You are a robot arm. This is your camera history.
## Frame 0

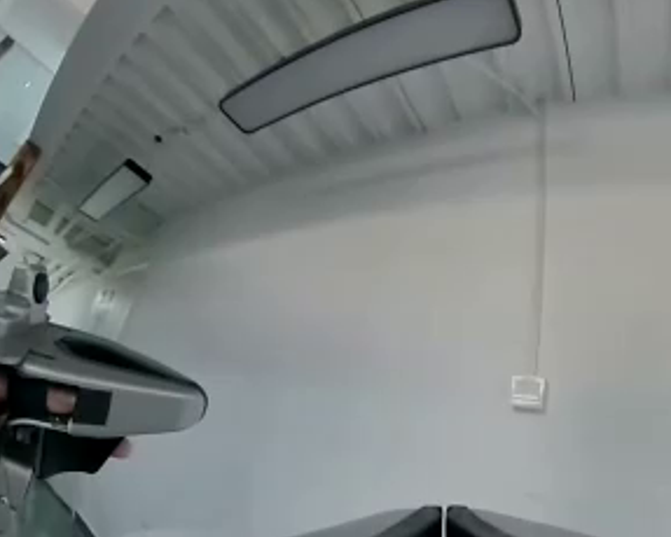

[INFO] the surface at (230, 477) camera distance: 1.309 metres
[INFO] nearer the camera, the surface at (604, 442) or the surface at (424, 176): The surface at (604, 442)
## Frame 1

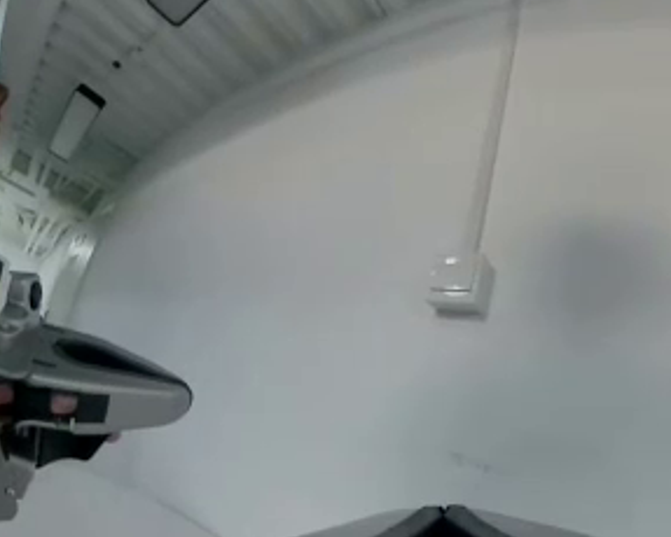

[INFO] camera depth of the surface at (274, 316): 0.818 metres
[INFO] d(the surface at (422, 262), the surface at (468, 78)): 0.521 metres
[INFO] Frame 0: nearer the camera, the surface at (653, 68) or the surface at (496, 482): The surface at (496, 482)
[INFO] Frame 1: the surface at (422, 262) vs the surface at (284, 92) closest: The surface at (422, 262)
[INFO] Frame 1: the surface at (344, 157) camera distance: 0.939 metres
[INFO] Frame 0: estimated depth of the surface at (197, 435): 1.578 metres
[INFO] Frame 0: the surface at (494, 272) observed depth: 1.037 metres
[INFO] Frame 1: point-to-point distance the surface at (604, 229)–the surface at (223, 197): 1.224 metres
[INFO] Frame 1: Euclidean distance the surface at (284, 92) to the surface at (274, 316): 1.099 metres
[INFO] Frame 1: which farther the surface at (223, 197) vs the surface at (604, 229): The surface at (223, 197)
